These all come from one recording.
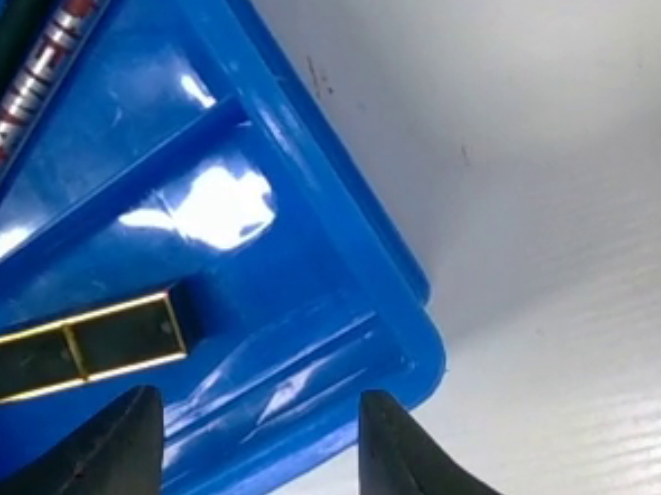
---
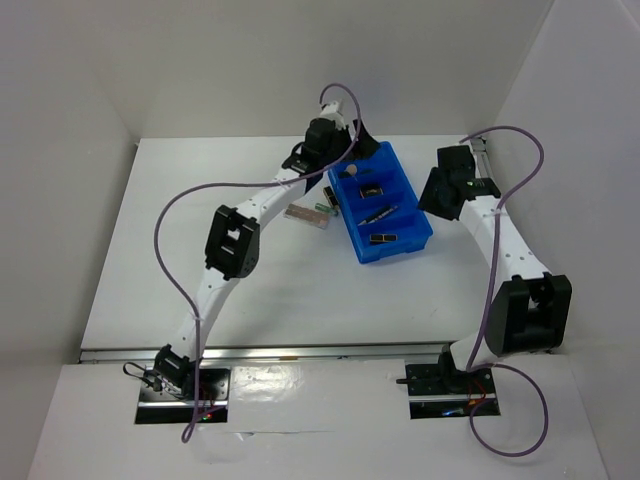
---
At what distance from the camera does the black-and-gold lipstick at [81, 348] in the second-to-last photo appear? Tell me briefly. Approximately 290 mm.
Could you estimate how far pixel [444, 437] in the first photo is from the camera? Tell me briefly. Estimated at 306 mm.
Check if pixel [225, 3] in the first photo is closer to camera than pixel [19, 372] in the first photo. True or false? true
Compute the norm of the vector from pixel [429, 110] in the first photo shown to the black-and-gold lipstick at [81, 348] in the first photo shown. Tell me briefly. 139 mm or so.
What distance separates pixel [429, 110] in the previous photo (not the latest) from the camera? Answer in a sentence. The camera is 289 mm from pixel [429, 110] in the previous photo (not the latest).
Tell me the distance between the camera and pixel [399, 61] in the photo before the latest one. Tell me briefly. Maybe 287 mm.
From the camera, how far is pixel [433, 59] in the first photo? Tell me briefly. About 286 mm from the camera.
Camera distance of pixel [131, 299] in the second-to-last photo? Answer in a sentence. The camera is 286 mm from pixel [131, 299] in the second-to-last photo.
